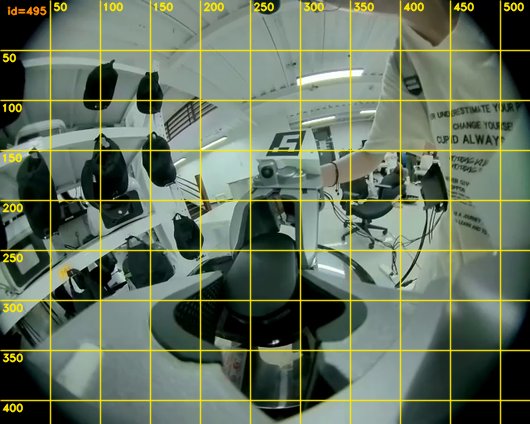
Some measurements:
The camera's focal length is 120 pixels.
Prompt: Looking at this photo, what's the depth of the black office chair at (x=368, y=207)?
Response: 1.24 m.

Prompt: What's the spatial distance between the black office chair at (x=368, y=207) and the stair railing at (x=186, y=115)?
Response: Approximately 5.06 m.

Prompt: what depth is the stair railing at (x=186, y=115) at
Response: Maybe 3.07 m.

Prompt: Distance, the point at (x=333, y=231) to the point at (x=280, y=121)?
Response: Around 3.73 m.

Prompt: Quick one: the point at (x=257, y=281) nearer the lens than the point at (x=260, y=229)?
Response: yes

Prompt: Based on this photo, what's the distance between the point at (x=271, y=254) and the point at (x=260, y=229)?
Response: Just about 0.09 m.

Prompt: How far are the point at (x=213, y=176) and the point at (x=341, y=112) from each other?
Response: My estimate is 5.38 m.

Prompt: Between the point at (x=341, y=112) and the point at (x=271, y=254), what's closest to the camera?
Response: That's the point at (x=271, y=254).

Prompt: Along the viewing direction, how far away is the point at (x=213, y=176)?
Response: Approximately 4.59 m.

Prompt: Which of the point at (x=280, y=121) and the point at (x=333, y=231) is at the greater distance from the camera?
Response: That would be the point at (x=280, y=121).

